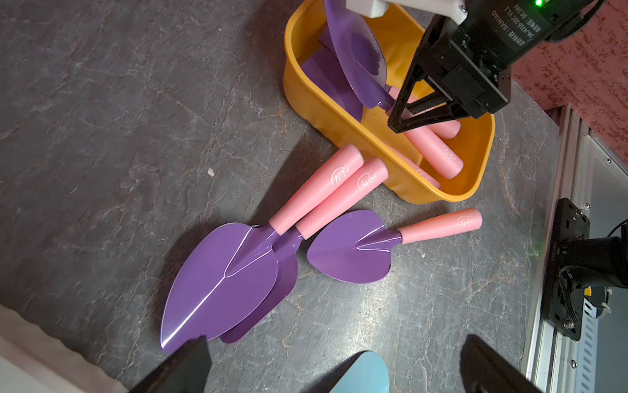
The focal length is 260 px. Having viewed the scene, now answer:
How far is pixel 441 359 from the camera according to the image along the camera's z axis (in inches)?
10.94

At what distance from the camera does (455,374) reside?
0.913 feet

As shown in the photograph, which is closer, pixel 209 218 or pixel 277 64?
pixel 209 218

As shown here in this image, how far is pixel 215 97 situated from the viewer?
0.885 ft

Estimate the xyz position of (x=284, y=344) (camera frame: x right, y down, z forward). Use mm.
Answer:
(-26, 124, 234)

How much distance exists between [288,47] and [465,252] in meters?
0.305

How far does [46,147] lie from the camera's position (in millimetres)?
217

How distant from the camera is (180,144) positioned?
0.249 meters

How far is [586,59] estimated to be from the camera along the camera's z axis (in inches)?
17.05

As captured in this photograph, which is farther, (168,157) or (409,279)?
(409,279)

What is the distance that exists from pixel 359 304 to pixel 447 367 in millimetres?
126

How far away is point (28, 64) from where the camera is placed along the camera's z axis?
0.748 feet

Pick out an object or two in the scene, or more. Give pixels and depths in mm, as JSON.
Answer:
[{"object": "orange storage box", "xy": [325, 119], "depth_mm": 260}]

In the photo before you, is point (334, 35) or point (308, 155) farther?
point (308, 155)

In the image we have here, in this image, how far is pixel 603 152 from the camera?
0.496 m

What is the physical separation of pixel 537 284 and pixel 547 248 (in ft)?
0.210

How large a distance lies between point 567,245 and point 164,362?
0.515 m

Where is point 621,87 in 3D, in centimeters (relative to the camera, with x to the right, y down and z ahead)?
(55.3, -18.4, 43.2)
